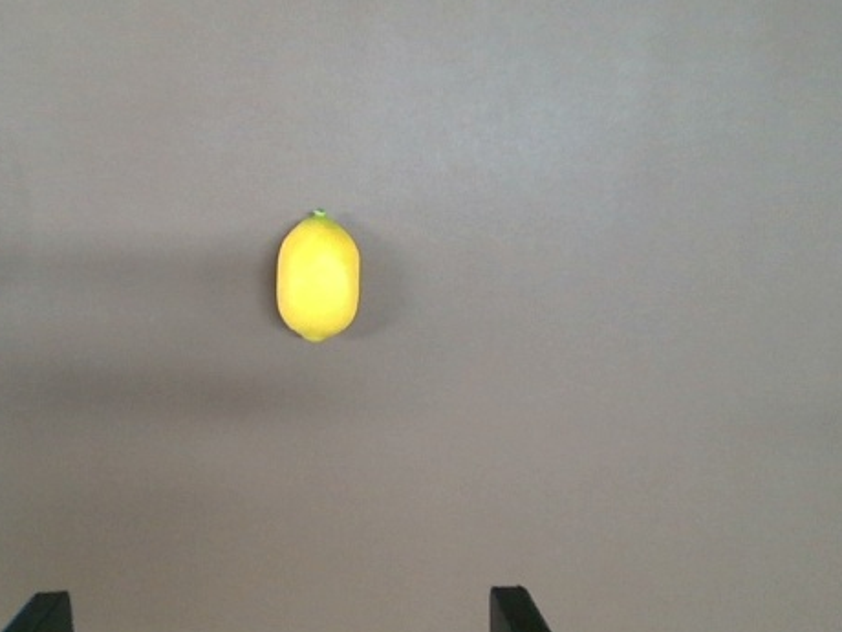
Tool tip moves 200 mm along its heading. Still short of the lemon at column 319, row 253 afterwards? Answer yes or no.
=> Yes
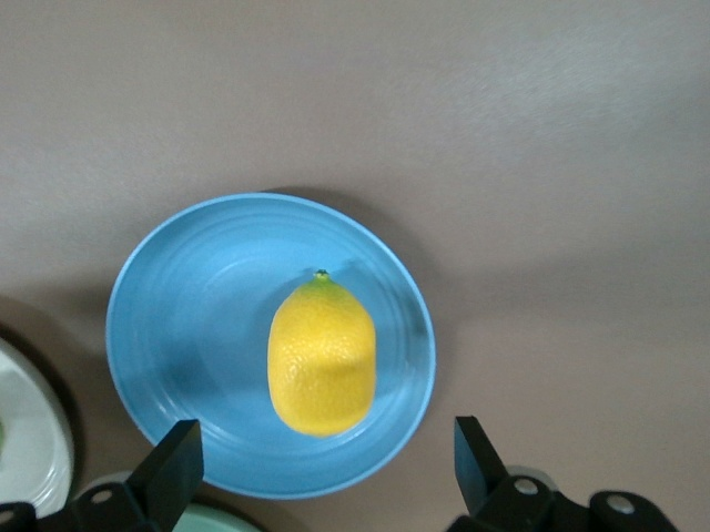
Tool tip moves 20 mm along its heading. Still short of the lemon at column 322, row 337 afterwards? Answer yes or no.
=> Yes
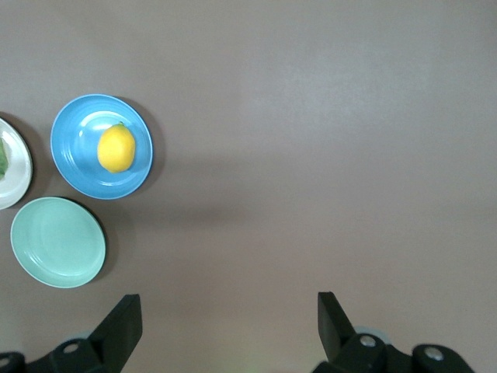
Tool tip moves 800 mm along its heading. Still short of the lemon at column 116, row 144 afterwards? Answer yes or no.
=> No
